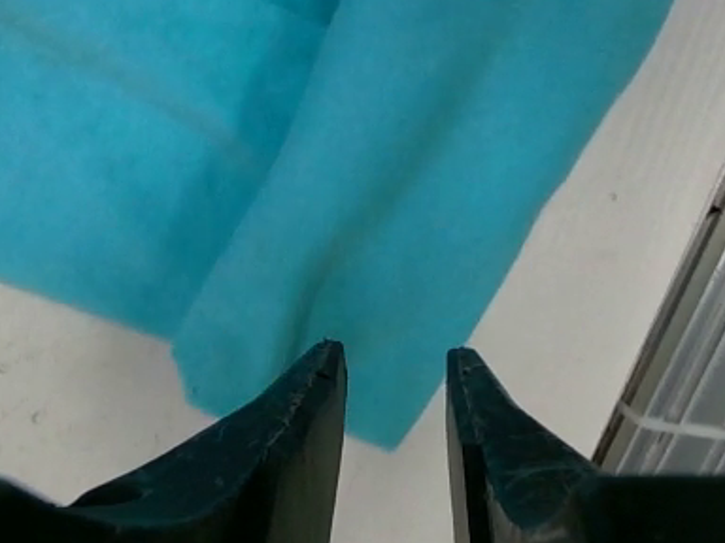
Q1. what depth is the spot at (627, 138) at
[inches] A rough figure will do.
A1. ~9 inches

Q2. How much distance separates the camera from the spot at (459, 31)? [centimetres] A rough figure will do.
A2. ~18 centimetres

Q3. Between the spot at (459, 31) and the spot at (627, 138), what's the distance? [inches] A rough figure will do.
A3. ~3 inches

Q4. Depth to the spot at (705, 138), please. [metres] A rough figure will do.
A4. ~0.24 metres

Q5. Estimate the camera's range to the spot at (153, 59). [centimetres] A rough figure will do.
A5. ~19 centimetres

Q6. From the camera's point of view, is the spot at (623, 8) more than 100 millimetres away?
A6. yep

